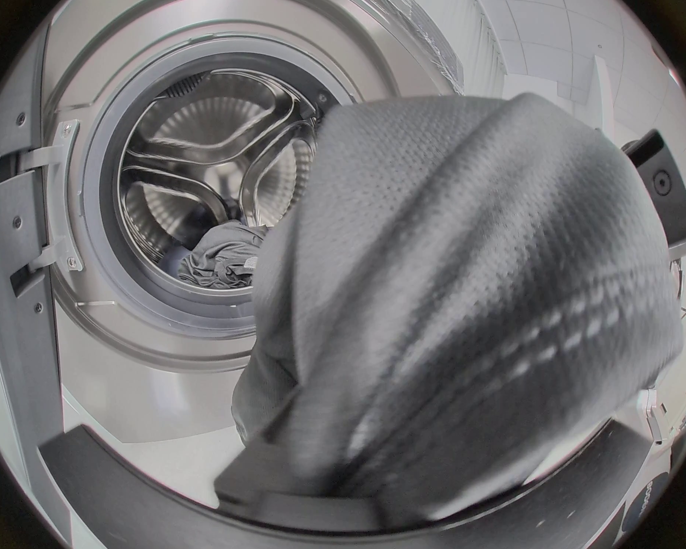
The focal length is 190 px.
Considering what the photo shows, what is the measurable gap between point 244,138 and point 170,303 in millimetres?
357

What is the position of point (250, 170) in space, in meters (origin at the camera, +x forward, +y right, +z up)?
(0.368, -0.205, 0.231)

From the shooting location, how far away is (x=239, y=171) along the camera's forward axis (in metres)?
0.357

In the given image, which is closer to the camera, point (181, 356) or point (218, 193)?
point (181, 356)

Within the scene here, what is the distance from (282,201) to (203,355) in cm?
40.7

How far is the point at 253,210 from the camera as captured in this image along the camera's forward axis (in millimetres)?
422

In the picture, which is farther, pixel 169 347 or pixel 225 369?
pixel 225 369

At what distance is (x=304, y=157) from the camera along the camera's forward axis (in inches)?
18.18

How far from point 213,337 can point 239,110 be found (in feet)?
1.441

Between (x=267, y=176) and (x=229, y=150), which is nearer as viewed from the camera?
(x=229, y=150)

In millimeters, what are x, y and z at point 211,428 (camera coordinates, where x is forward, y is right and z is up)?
(283, -272, -322)

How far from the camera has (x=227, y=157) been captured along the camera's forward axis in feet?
1.068

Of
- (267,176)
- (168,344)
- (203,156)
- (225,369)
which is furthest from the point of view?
(267,176)

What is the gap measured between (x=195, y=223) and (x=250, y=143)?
0.218 m

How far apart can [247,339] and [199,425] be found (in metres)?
0.253

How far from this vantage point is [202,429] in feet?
0.874

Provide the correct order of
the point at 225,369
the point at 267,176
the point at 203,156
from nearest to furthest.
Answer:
the point at 225,369 → the point at 203,156 → the point at 267,176

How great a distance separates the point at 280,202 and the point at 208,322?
14.59 inches

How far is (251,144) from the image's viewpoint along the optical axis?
0.342 meters

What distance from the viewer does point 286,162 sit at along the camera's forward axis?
1.428 ft

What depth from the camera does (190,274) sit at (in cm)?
26.3

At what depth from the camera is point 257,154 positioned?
36.1 centimetres

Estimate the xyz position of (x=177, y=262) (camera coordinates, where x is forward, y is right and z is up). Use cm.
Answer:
(26.9, -28.6, 2.1)
